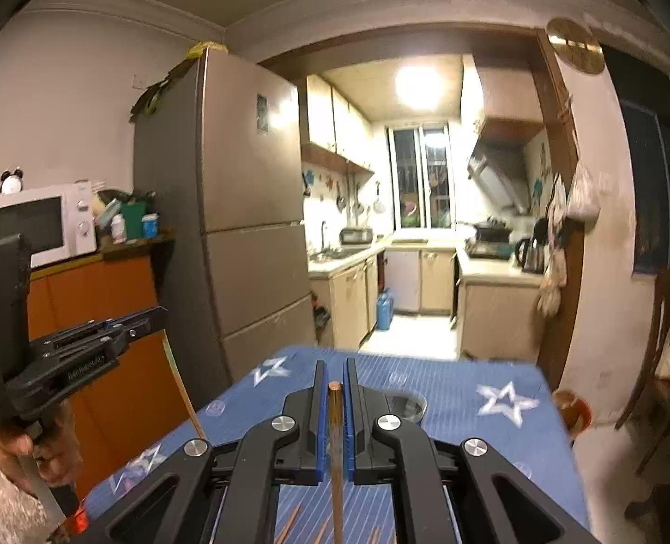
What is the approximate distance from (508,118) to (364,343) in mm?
2127

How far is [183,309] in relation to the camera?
97.3 centimetres

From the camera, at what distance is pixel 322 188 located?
9.478ft

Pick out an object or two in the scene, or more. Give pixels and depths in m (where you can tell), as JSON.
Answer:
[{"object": "white microwave", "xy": [39, 222]}, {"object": "clear glass", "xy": [407, 404]}, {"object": "orange cabinet", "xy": [103, 292], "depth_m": 0.692}, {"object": "tall grey fridge", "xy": [241, 208], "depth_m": 0.945}]

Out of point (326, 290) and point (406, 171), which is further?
point (406, 171)

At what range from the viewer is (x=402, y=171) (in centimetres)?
334.6

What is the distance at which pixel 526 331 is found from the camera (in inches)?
52.73

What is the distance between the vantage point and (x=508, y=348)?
1402 millimetres

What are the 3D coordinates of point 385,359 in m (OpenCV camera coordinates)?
(0.141, 0.244, 0.760)

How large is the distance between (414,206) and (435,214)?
0.912 ft

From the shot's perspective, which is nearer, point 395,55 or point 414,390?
point 414,390

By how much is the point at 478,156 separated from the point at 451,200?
1.244 metres

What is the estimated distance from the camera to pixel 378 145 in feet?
10.708

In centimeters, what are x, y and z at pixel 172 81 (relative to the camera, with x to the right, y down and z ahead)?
(-65.5, -79.8, 82.6)

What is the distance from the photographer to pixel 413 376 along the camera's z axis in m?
0.652

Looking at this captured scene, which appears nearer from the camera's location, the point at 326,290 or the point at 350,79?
the point at 326,290

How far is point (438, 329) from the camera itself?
2.638 metres

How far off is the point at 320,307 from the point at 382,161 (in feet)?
7.495
